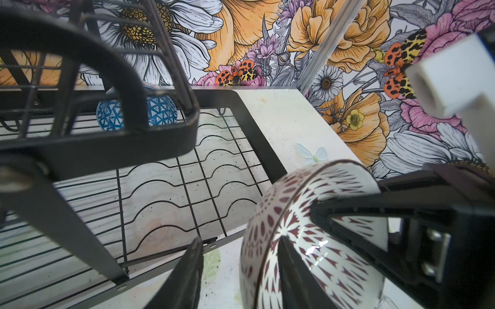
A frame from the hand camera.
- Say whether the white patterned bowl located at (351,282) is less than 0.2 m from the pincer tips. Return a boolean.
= true
